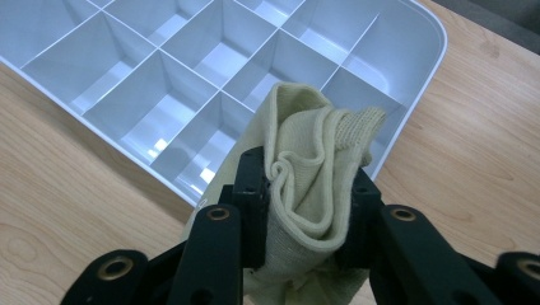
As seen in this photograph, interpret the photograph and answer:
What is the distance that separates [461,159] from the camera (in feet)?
0.888

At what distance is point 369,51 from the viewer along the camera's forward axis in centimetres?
28.2

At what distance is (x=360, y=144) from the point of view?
8.2 cm

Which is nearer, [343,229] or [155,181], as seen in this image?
[343,229]

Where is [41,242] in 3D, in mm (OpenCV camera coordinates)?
(-174, 69, 210)

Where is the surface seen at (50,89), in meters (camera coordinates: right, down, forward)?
(-0.183, -0.052, 0.229)

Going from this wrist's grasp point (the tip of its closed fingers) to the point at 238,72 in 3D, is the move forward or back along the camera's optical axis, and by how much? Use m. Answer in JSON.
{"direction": "forward", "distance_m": 0.105}

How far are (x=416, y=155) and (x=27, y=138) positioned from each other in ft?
1.162

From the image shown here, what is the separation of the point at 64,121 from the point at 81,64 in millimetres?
54

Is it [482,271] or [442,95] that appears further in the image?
[442,95]

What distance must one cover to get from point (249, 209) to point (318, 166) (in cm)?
2.4

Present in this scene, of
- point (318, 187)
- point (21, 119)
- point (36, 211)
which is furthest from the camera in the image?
point (21, 119)

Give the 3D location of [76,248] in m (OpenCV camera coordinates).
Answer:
(-0.148, 0.074, 0.210)

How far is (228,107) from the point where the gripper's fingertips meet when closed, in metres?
0.125

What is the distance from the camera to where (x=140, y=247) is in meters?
0.215

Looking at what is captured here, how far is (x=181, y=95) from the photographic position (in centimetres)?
26.3

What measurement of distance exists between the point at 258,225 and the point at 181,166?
17.0 cm

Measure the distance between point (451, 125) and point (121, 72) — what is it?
1.105ft

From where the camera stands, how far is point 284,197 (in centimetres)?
8.0

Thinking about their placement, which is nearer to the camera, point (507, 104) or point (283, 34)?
point (283, 34)

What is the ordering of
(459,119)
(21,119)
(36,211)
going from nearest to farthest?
(36,211) < (21,119) < (459,119)

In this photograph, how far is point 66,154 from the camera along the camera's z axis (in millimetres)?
236

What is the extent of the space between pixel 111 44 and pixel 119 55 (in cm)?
1.5

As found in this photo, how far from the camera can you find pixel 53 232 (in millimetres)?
213

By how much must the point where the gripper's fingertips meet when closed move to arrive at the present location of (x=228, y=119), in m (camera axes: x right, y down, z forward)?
(-0.044, -0.036, 0.129)

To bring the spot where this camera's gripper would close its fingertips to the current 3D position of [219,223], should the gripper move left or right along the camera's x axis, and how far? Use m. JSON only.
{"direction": "left", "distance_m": 0.021}

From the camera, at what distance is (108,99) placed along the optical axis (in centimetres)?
20.5
